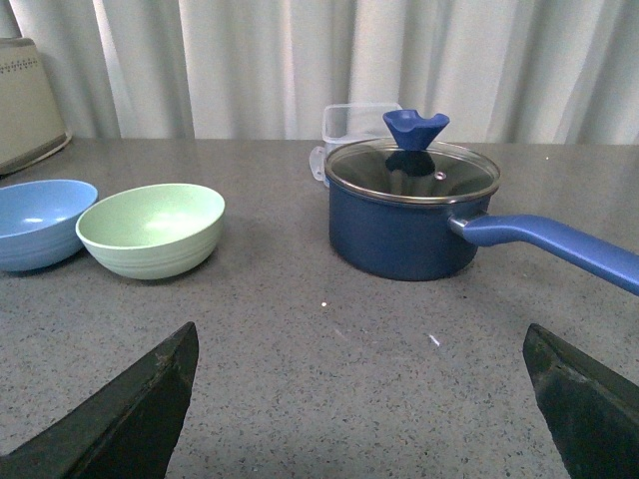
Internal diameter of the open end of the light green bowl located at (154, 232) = 4.8 inches
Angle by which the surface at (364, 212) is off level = 84°
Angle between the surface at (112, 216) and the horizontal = 69°
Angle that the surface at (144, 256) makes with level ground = 80°
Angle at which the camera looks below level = 30°
